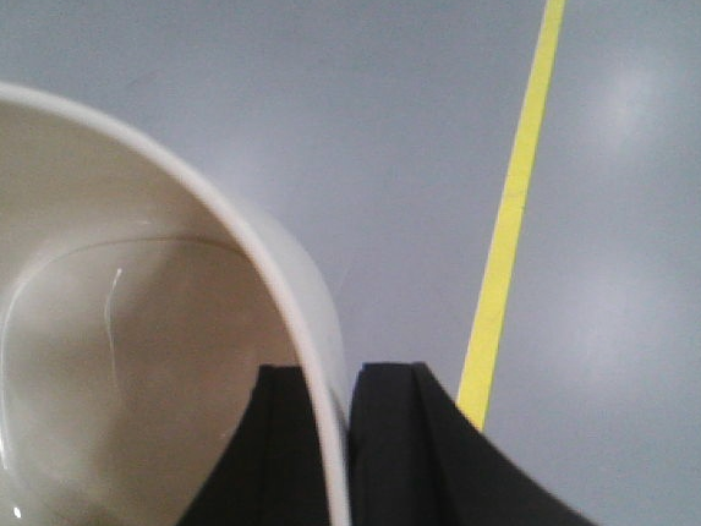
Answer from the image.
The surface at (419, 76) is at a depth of 170.0cm.
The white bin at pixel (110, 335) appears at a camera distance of 18.2cm.
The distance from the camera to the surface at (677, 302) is 122.6cm.
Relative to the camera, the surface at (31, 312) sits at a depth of 17.5cm.
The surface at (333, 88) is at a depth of 169.1cm.
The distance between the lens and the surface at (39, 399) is 17.7cm.
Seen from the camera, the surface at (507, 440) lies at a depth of 103.3cm.
